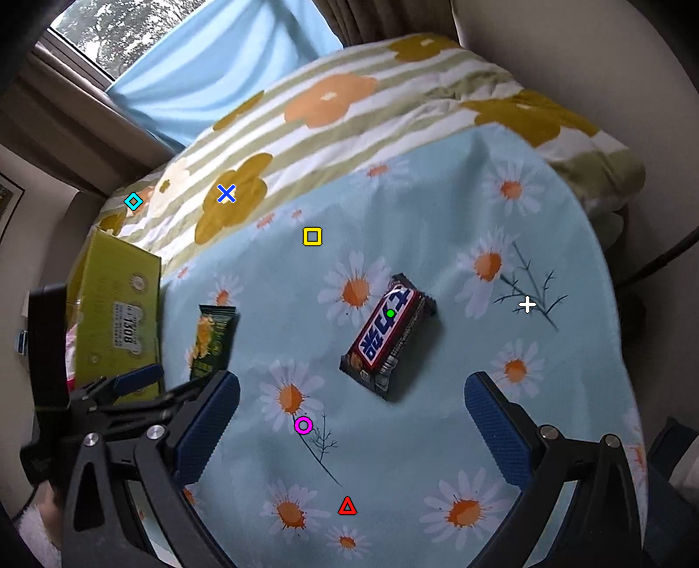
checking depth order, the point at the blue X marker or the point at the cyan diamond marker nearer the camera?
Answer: The point at the blue X marker
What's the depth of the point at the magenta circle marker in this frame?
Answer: 171 millimetres
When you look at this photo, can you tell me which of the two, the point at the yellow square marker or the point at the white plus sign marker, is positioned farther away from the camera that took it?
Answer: The point at the yellow square marker
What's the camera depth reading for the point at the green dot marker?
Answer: 157 millimetres
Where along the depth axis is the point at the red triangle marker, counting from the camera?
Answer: 141 millimetres
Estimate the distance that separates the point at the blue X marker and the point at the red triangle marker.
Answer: 695 millimetres
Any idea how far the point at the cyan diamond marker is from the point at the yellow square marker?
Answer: 1238 millimetres
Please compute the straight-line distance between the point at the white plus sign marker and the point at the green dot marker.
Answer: 88 millimetres
